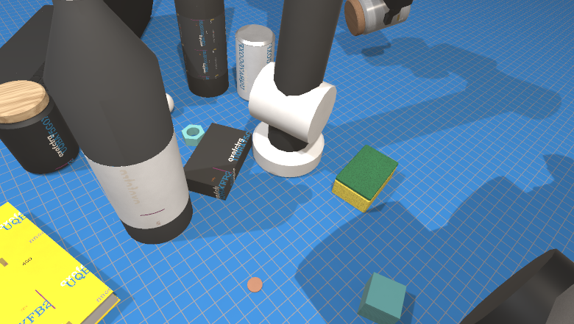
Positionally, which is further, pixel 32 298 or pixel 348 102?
pixel 348 102

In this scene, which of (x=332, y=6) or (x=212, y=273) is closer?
(x=332, y=6)

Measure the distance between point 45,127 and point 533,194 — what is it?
2.371ft

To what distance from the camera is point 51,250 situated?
388mm

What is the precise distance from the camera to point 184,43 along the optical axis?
1.828 feet

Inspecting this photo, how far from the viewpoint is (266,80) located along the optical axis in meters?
0.447

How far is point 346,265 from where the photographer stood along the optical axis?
43.5 centimetres

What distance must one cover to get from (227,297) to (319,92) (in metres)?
0.274

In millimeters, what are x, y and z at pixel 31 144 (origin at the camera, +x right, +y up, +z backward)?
(-329, 23, -440)

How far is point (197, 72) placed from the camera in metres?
0.588

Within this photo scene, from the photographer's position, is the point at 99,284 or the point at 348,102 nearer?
the point at 99,284

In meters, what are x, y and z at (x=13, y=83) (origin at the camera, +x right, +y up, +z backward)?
(-0.352, 0.102, -0.440)

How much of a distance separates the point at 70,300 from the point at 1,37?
63.6cm

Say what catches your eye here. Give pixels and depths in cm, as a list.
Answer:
- nut (193, 131): 55.8 cm
- coin (254, 284): 40.7 cm
- can (252, 55): 55.2 cm
- jar (30, 126): 42.3 cm

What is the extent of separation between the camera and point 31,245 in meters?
0.390

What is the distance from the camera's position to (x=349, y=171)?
0.489 meters

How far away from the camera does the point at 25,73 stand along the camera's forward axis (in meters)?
0.610

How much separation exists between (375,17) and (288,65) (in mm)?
321
